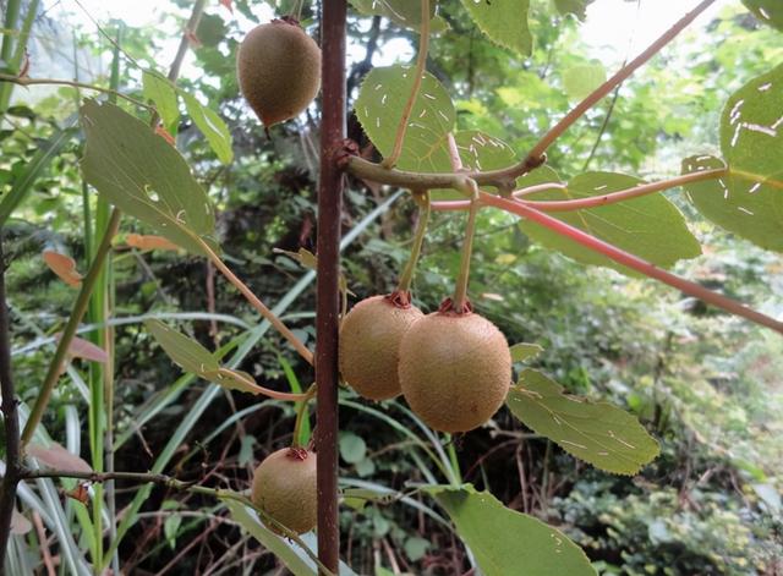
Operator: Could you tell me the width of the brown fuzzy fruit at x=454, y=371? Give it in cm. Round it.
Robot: 4 cm
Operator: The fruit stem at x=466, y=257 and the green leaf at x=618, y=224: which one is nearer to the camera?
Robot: the fruit stem
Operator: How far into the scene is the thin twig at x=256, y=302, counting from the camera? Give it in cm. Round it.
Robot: 33 cm
